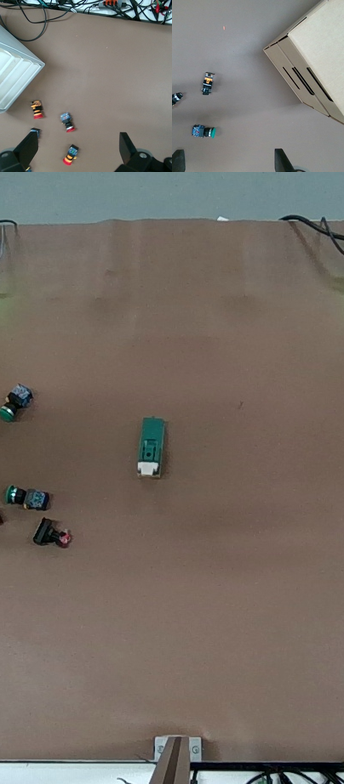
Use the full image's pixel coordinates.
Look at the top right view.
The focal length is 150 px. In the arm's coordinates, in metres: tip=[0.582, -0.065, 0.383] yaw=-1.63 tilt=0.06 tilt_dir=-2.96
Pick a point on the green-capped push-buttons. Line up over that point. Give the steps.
Green-capped push-buttons: pixel (203, 132)
Going straight down, the gripper lands at: (234, 93)
Error right in the picture ~ -0.109 m
Error up in the picture ~ -0.131 m
Picture right, in the arm's axes = (cos(yaw), sin(yaw)) = (cos(-1.63), sin(-1.63)) = (-0.059, -0.998)
Picture up, in the arm's axes = (-sin(yaw), cos(yaw)) = (0.998, -0.059)
Move = error right * picture right + error up * picture up = -0.109 * (-0.059, -0.998) + (-0.131) * (0.998, -0.059) = (-0.124, 0.117) m
Goal = tip + move = (0.582, -0.065) + (-0.124, 0.117) = (0.458, 0.052) m
Length of the move = sqrt((-0.124)**2 + 0.117**2) = 0.170 m
Lined up before the move (within 0.02 m)? 0.170 >= 0.02, so no
